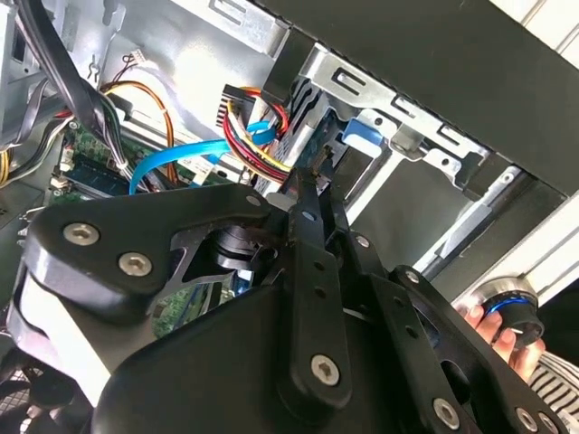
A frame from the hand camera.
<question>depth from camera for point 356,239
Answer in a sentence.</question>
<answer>Seen from the camera, point 356,239 lies at a depth of 12.8 cm.</answer>
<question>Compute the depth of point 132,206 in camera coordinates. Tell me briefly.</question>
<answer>Point 132,206 is at a depth of 8.4 cm.</answer>
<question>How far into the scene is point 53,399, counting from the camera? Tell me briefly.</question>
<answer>By my estimate, point 53,399 is 32.7 cm from the camera.</answer>
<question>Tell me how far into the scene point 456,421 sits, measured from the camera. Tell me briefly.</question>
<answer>Point 456,421 has a depth from the camera of 6.5 cm.</answer>
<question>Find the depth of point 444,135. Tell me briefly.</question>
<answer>Point 444,135 is at a depth of 13.8 cm.</answer>
